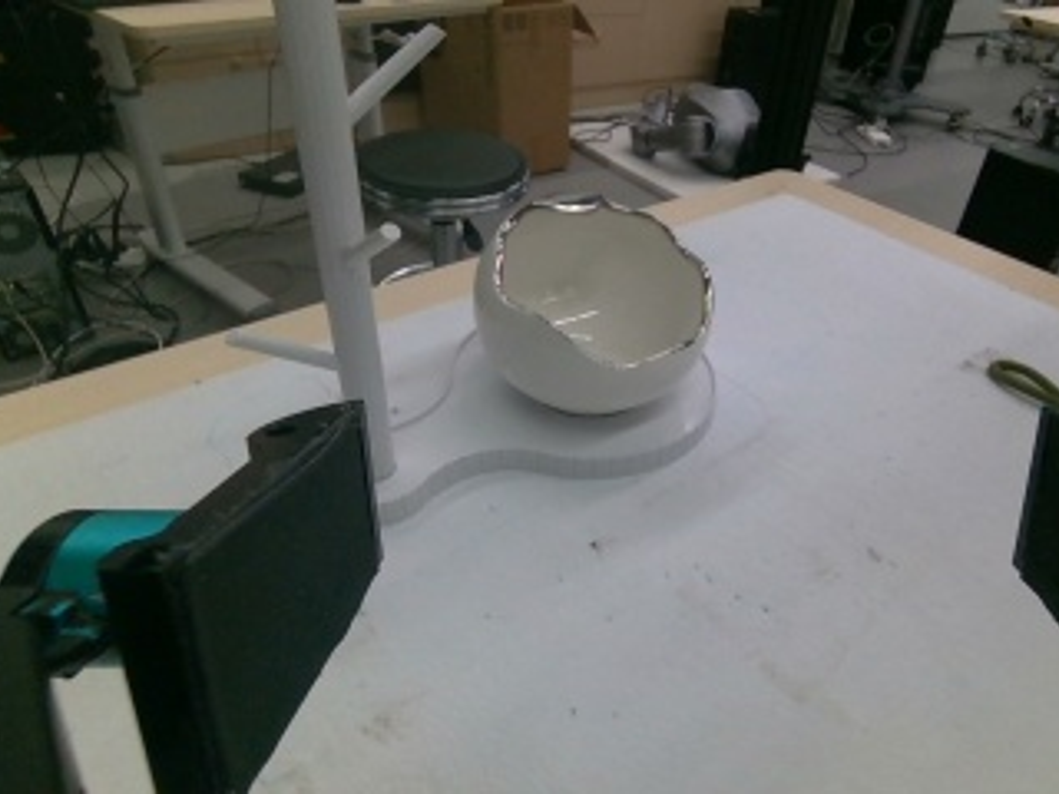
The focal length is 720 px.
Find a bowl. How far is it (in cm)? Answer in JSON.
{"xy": [594, 289], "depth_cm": 45.3}
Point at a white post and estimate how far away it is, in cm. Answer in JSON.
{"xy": [312, 44], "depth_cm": 24.5}
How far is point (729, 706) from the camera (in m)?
0.30
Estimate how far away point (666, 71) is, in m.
3.21
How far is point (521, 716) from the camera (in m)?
0.29
